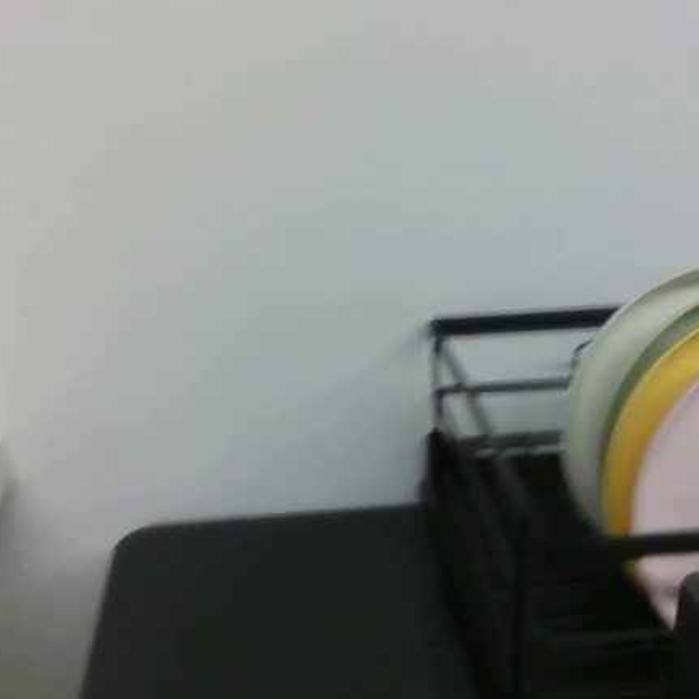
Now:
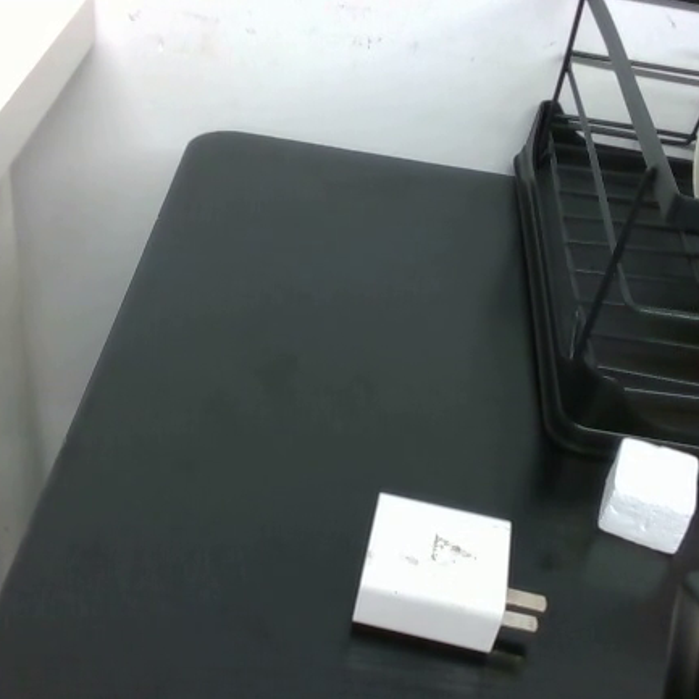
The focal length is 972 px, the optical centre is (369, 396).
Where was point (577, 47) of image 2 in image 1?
[444, 386]
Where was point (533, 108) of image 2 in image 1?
[422, 440]
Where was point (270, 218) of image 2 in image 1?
[203, 607]
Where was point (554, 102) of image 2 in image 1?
[437, 433]
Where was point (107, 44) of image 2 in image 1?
[23, 476]
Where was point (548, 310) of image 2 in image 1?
[479, 640]
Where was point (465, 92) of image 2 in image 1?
[359, 441]
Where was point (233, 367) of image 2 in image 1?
out of view
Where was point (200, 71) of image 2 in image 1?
[116, 479]
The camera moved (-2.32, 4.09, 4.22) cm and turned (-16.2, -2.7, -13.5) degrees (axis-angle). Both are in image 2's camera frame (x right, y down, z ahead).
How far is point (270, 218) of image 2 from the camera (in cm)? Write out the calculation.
Match in image 1: (203, 607)
Lens distortion: small
With the camera's turn undone = (203, 607) rotated by (16.2, 2.7, 13.5) degrees = (240, 293)
Shift in y = 293 − 218 = 75 px
Pixels from centre = 293 − 396 = -103 px
Depth = (focal length × move down − pixels from centre × move ahead) / shift = (972 × 4.09 − (-103) × 4.22) / 75 = (3975.48 − (-434.66)) / 75 = 4410.14 / 75 = 58.8 cm
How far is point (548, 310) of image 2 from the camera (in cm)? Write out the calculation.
Match in image 1: (479, 640)
Lens distortion: small
With the camera's turn undone = (479, 640) rotated by (16.2, 2.7, 13.5) degrees = (494, 387)
Shift in y = 387 − 310 = 77 px
Pixels from centre = 387 − 396 = -9 px
Depth = (focal length × move down − pixels from centre × move ahead) / shift = (972 × 4.09 − (-9) × 4.22) / 77 = (3975.48 − (-37.98)) / 77 = 4013.46 / 77 = 52.1 cm
